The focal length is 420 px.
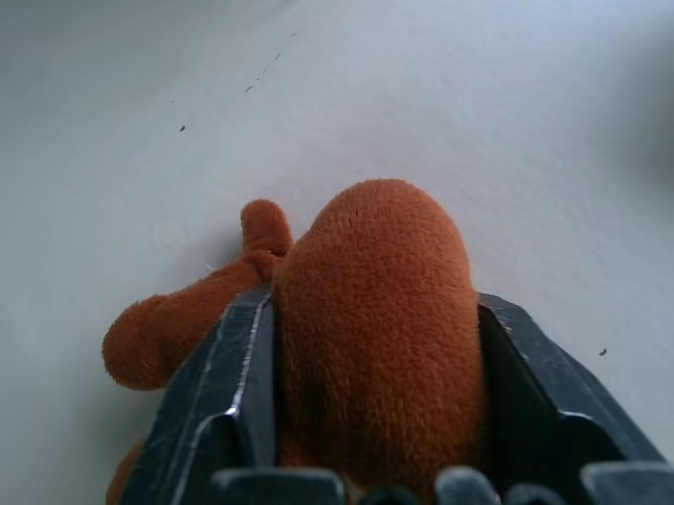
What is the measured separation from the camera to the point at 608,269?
10.0cm

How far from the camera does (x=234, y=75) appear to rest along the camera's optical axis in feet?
0.504

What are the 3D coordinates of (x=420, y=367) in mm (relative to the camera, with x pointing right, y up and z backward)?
(15, -19, -69)

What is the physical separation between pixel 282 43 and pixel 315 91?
0.028 metres

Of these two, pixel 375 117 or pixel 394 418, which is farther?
pixel 375 117

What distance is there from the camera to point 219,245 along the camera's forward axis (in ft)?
0.426

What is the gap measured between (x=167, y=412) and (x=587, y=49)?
144 millimetres

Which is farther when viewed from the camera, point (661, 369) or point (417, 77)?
point (417, 77)

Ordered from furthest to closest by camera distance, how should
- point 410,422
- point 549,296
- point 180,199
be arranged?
point 180,199 > point 549,296 > point 410,422

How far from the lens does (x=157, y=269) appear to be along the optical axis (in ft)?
0.435

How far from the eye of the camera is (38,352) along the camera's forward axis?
0.128 m

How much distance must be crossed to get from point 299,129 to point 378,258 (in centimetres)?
7.7

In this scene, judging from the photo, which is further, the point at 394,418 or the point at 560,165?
the point at 560,165

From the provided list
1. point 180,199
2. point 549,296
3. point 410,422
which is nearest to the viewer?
point 410,422

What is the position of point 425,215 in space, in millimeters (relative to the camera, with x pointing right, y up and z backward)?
(19, 7, -82)

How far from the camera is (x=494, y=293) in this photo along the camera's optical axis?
10.5 cm

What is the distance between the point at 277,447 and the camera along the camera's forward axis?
0.072m

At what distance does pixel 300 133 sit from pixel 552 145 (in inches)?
2.98

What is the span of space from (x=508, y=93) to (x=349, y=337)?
95 mm

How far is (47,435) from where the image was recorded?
0.114m

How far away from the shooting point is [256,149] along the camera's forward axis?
0.458 feet

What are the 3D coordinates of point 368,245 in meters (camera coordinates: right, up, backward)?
(0.007, 0.001, -0.078)

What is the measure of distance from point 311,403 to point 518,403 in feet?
0.112
